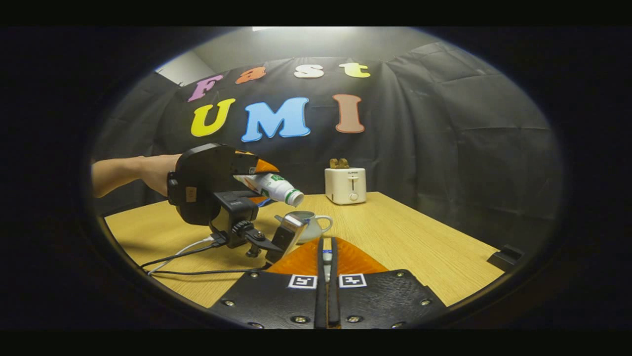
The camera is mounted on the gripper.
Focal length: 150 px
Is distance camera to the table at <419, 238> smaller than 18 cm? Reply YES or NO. NO
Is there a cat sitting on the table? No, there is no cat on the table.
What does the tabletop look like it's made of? The tabletop appears to be made of light-coloured wood.
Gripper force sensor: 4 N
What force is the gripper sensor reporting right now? 4 N
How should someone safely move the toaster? Make sure it is unplugged and cool, then hold it by its sides and keep it upright.
